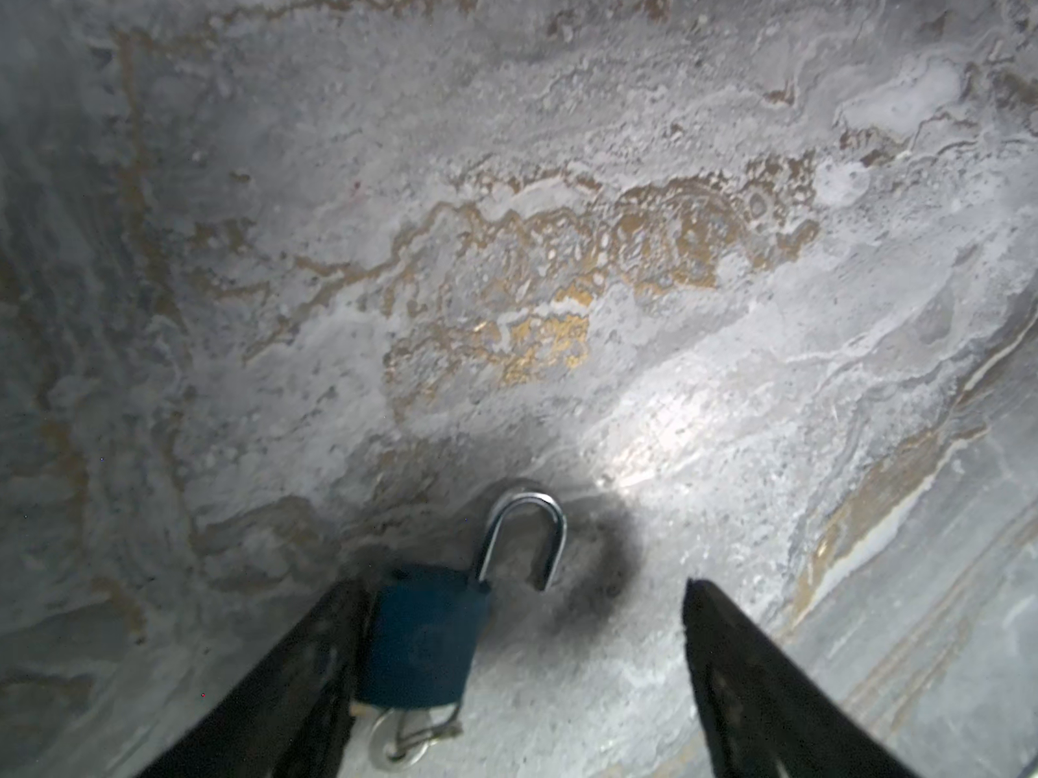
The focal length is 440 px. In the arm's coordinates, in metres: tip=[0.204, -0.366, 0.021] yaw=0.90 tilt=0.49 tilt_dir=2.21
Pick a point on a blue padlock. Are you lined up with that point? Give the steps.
Blue padlock: pixel (431, 609)
Going straight down, the gripper lands at: (515, 585)
Offset right in the picture ≈ -0.020 m
Offset up in the picture ≈ 0.002 m
Picture right, in the arm's axes = (cos(yaw), sin(yaw)) = (cos(0.90), sin(0.90)) = (0.622, 0.783)
Picture up, in the arm's axes = (-sin(yaw), cos(yaw)) = (-0.783, 0.622)
Move = offset right × picture right + offset up × picture up = -0.020 × (0.622, 0.783) + 0.002 × (-0.783, 0.622) = (-0.014, -0.014) m
Target = tip + move = (0.204, -0.366) + (-0.014, -0.014) = (0.190, -0.380) m
Length of the move = √((-0.014)² + (-0.014)²) = 0.01980 m
Lined up (within 0.02 m)? 0.01980 < 0.02, so yes
